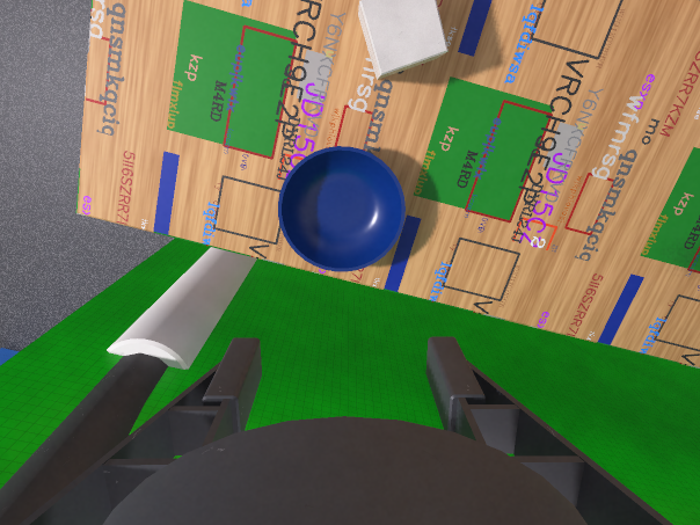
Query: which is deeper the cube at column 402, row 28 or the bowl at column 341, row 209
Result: bowl
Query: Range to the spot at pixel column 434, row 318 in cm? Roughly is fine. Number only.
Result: 69
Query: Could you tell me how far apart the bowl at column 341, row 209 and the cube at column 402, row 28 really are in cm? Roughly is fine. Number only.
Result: 14
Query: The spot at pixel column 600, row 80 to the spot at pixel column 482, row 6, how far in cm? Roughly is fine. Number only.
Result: 11
